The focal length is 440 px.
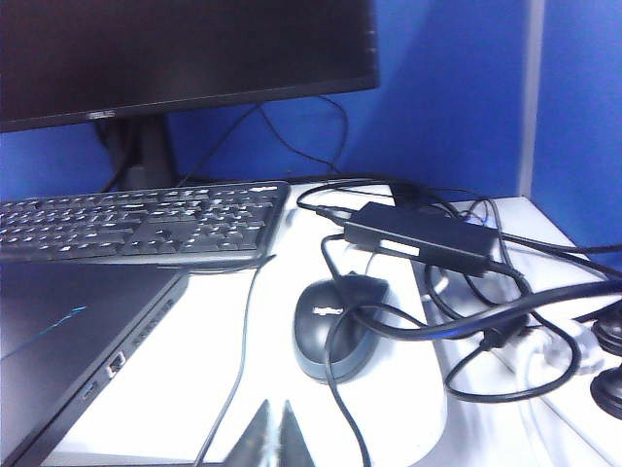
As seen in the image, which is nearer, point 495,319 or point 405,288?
point 495,319

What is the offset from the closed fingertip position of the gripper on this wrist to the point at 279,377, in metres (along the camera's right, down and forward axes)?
(-0.014, 0.054, 0.181)

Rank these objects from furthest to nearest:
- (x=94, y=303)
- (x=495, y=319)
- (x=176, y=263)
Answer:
(x=176, y=263)
(x=94, y=303)
(x=495, y=319)

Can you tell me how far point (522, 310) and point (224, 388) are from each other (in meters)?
0.179

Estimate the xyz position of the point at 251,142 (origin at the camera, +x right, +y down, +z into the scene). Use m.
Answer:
(-0.095, -0.130, 0.640)

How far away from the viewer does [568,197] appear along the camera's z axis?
0.513 m

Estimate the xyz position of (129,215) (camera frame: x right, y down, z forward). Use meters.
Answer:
(-0.210, -0.019, 0.497)

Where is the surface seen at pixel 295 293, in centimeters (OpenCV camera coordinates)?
(-1.7, 5.0, 36.0)

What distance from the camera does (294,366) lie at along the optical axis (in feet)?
0.931

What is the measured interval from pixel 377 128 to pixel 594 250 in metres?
0.312

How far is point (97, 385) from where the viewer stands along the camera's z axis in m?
0.278

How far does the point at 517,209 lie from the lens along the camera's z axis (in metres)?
0.609

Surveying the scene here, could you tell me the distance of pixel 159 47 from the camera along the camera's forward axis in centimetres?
45.4

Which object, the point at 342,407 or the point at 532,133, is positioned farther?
the point at 532,133

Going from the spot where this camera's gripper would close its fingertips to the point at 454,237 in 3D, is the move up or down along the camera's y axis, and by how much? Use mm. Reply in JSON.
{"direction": "up", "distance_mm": 32}

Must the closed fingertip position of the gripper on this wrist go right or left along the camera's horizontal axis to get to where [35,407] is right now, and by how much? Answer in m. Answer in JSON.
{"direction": "left", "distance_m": 0.146}

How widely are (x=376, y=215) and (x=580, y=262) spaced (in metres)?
0.224

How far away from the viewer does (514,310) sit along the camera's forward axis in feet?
0.638

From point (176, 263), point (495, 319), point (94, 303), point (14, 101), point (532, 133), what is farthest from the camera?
point (532, 133)

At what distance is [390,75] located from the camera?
1.926 ft

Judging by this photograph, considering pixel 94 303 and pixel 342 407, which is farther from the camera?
pixel 94 303

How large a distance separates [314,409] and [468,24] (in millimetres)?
506

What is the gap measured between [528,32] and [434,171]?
20.5 centimetres

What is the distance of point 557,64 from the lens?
0.508 meters

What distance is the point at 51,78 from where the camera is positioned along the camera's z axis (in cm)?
47.7

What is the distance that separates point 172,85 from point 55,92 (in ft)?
0.434

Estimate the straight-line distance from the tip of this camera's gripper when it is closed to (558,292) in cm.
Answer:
14.9
